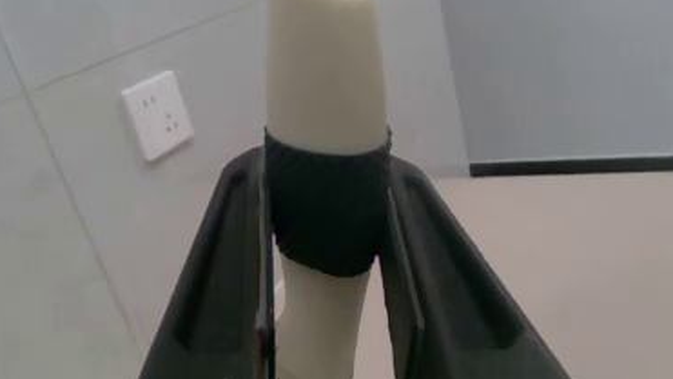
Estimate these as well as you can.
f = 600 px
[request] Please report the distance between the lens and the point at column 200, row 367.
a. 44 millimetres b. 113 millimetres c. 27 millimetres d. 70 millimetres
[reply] d. 70 millimetres
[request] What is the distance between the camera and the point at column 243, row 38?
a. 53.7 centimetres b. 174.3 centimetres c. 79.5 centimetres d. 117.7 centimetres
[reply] c. 79.5 centimetres
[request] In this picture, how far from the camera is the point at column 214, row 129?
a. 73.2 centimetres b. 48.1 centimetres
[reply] a. 73.2 centimetres
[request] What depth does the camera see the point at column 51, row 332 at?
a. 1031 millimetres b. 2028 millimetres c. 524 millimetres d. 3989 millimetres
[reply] c. 524 millimetres
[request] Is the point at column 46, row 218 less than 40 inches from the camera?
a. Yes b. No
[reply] a. Yes
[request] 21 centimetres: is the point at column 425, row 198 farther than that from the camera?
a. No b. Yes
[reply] a. No
